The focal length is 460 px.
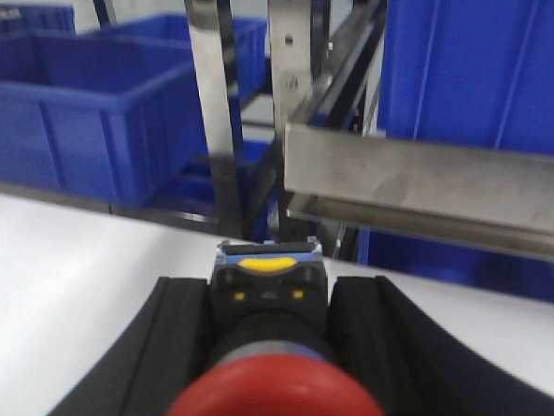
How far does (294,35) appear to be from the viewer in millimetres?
506

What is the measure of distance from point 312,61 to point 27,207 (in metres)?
0.430

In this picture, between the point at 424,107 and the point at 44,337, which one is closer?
the point at 424,107

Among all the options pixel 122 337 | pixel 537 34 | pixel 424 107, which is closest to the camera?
pixel 122 337

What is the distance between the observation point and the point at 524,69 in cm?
36.3

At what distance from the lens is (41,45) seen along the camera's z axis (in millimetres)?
987

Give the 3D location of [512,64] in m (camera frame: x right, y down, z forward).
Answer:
(0.184, -0.113, 0.363)

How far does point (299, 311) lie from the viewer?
0.114 meters

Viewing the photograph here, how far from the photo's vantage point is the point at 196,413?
68mm

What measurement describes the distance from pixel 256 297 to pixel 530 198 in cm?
37.2

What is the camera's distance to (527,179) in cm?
40.0

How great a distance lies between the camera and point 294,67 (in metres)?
0.532

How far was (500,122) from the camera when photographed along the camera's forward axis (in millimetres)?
389

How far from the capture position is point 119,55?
3.088 ft

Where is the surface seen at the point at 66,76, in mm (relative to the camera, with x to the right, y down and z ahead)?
(-458, -288, 1000)

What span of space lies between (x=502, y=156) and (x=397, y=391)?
365mm

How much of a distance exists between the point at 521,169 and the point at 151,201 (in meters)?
0.524

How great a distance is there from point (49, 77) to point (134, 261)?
2.183 feet

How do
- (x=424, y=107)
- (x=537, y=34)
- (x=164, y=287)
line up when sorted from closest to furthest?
1. (x=164, y=287)
2. (x=537, y=34)
3. (x=424, y=107)

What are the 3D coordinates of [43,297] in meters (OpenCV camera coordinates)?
(-0.258, 0.099, 0.517)

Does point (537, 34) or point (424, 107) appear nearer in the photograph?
point (537, 34)

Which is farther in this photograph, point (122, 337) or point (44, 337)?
point (44, 337)

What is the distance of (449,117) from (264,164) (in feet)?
1.358
